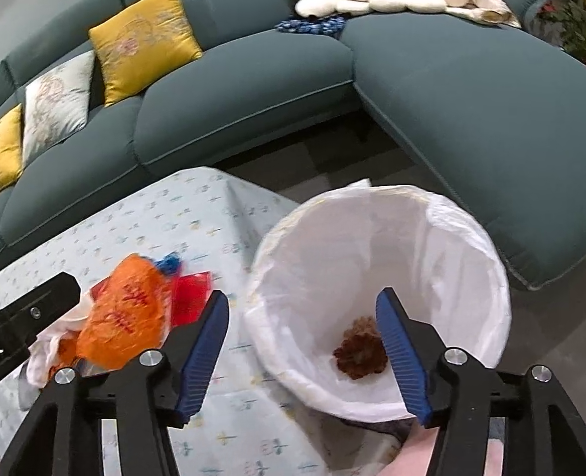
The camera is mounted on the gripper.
closer to camera: pixel (266,468) or pixel (413,268)? Use a full sentence. Answer: Looking at pixel (266,468) and pixel (413,268), the camera sits closer to pixel (266,468).
I'd like the distance from the camera to pixel (408,71). (Unit: m) Use a full sentence. Answer: Pixel (408,71) lies at roughly 0.625 meters from the camera.
Give me the difference in range between pixel (155,200) and pixel (227,280), the first being farther. (Unit: m) Use a full sentence. Answer: The range offset of pixel (155,200) beyond pixel (227,280) is 0.125 meters.
Tell me how far into the scene pixel (170,143) sits, measured from the camera. (Unit: m) Use a full sentence. Answer: Pixel (170,143) sits 0.803 meters from the camera.
How much distance separates the camera from pixel (199,235) in m? Use a full sentence. Answer: Pixel (199,235) sits 0.404 meters from the camera.
